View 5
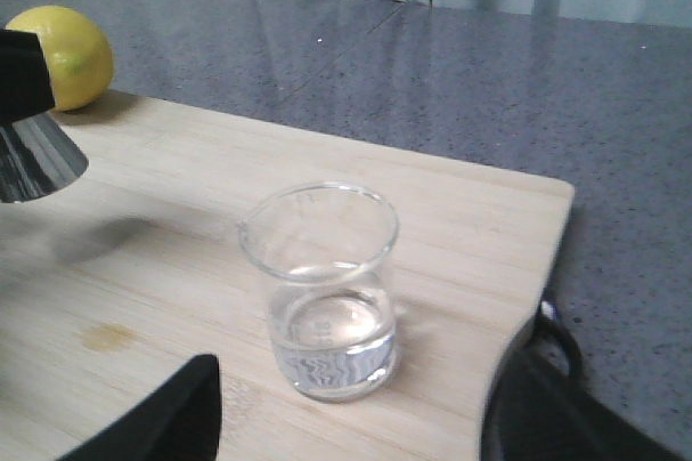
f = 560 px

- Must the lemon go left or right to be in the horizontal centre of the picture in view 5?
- right
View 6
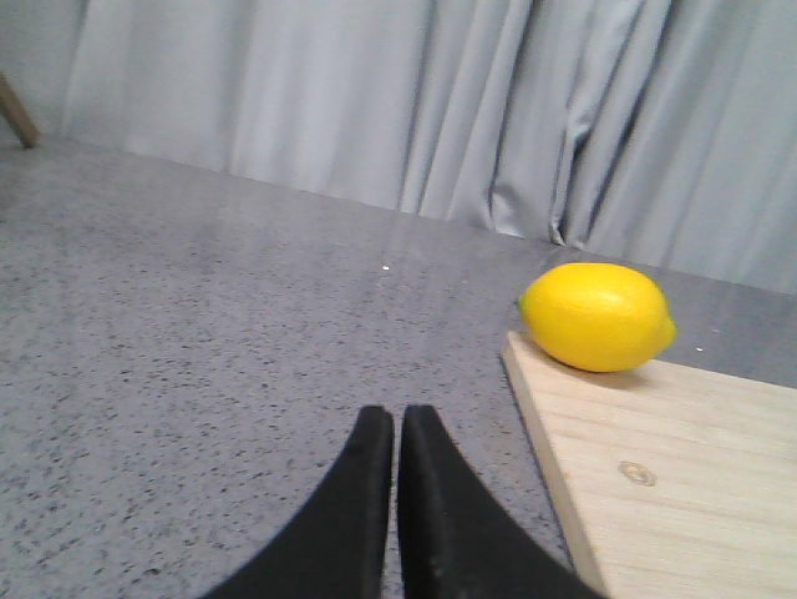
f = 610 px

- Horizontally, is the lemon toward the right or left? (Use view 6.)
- right
